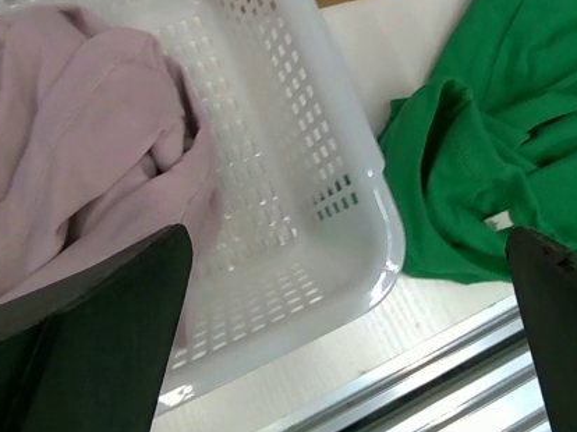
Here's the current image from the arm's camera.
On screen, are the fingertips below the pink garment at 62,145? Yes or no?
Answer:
yes
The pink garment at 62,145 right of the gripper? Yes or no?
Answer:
no
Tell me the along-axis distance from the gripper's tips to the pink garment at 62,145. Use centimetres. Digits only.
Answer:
10.6
